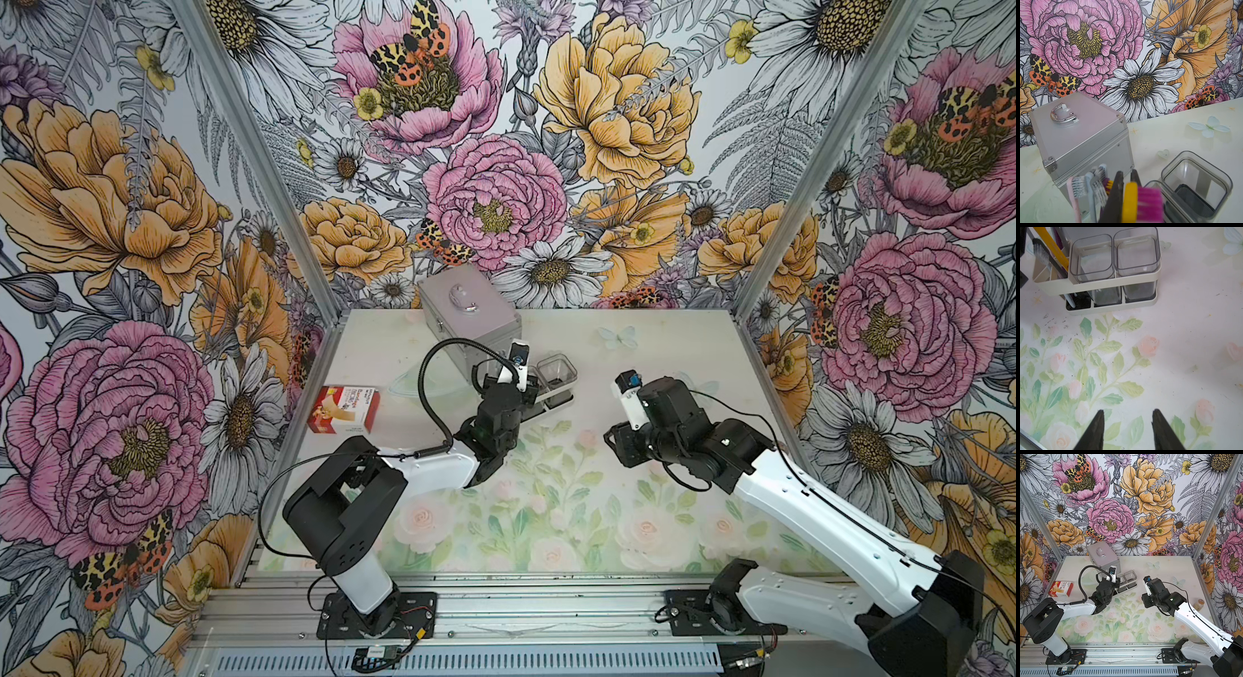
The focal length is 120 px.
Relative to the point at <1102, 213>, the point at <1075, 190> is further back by 0.067 m.
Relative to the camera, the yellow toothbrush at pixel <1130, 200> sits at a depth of 0.065 m.
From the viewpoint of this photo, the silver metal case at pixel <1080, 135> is 0.229 m away.
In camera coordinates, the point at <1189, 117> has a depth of 0.488 m.
